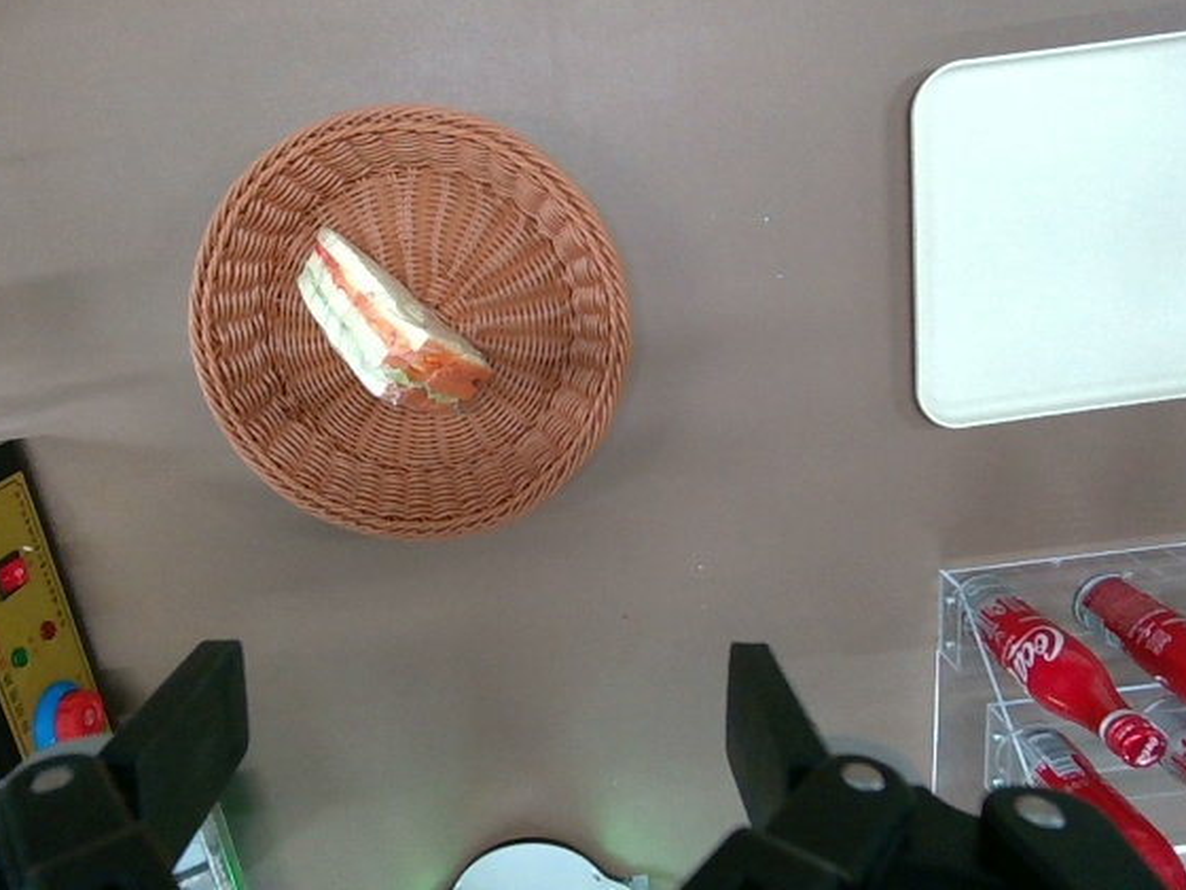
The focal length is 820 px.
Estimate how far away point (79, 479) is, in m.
0.620
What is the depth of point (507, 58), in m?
0.558
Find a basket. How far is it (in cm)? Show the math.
Location: (437, 191)
Opposite edges: (191, 322), (627, 322)
Apparent size = 627 − 191 = 436 px
Physical size ≈ 28.9 cm
Distance = focal length × physical size / apparent size = 820 × 28.9 / 436 = 54.4 cm
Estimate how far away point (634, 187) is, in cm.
58.2
